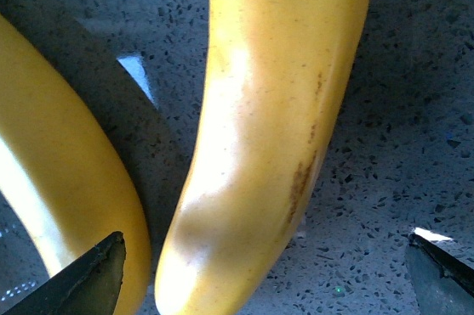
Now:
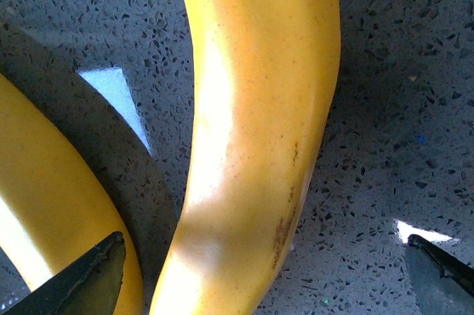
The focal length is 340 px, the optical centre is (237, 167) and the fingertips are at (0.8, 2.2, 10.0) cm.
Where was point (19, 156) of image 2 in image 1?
[27, 108]
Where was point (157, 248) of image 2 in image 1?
[166, 212]
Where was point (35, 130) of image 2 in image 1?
[46, 84]
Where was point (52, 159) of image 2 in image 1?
[61, 115]
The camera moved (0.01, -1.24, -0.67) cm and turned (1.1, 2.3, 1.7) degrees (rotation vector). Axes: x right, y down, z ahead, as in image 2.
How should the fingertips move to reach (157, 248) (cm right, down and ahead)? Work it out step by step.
Match in image 1: (166, 212)
Lens distortion: small
Corrected for the turn = (166, 212) rotated by (-1.1, -2.3, -1.7) degrees = (153, 221)
Parallax in y = 221 - 248 = -27 px
Pixels from centre = 221 - 167 = 54 px
Depth = (focal length * move down - pixels from centre * move ahead) / parallax = (340 * (-1.24) - 54 * (-0.67)) / (-27) = (-421.6 - (-36.18)) / (-27) = -385.42 / (-27) = 14.3 cm
Right of the camera = (x - centre x) * depth / focal length = (157 - 237) * 14.3 / 340 = -3.4 cm
Down from the camera = (y - centre y) * depth / focal length = (248 - 167) * 14.3 / 340 = 3.4 cm
From the fingertips = (right, down, depth) - fingertips = (-3.4, 3.4, 14.3) - (0.8, 2.2, 10.0) = (-4.2, 1.2, 4.3) cm
Between the fingers? no
